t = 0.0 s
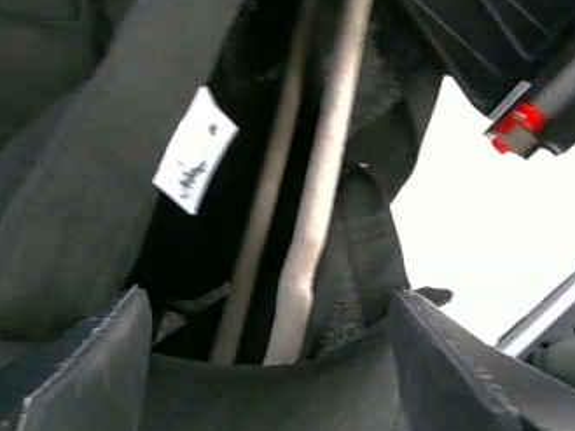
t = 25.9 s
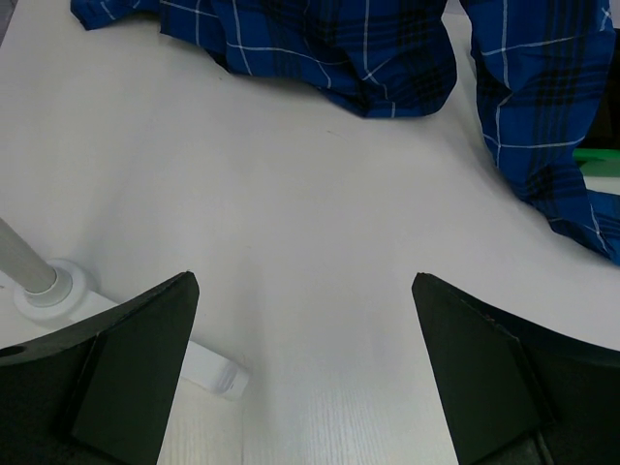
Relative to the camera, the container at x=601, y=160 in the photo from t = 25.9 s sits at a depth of 465 mm.
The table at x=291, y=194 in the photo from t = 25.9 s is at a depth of 433 mm.
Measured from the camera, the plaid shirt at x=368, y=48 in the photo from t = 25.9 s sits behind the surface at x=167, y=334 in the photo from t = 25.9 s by 326 mm.
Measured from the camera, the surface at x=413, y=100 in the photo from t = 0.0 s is 242 mm away.
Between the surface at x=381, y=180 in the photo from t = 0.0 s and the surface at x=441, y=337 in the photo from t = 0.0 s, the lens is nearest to the surface at x=441, y=337 in the photo from t = 0.0 s.
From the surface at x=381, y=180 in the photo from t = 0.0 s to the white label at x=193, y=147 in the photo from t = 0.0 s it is 73 mm.
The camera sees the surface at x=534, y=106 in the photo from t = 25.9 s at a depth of 401 mm.
